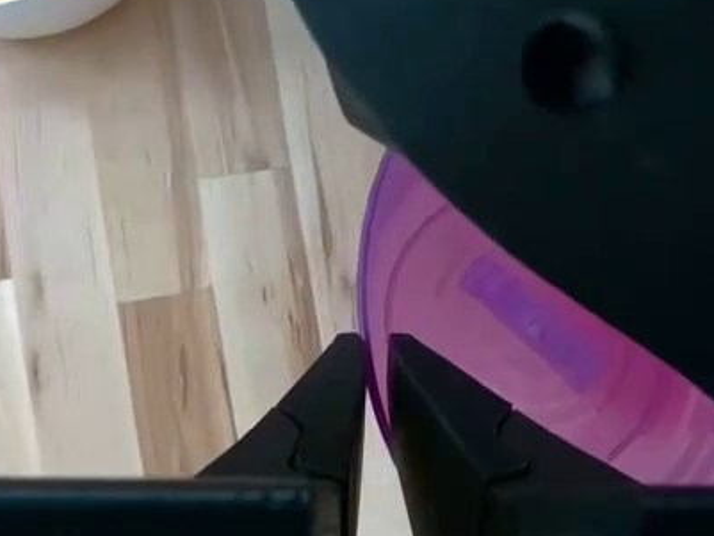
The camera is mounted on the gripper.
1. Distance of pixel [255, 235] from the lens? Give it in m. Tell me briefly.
The depth is 0.262 m.
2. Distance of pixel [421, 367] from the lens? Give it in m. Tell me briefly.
The depth is 0.089 m.
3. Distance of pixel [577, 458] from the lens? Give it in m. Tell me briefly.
The depth is 0.063 m.
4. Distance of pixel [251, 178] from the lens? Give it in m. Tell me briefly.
The depth is 0.263 m.
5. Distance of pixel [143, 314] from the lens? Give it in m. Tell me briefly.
The depth is 0.255 m.
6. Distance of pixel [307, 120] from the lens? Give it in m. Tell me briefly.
The depth is 0.267 m.
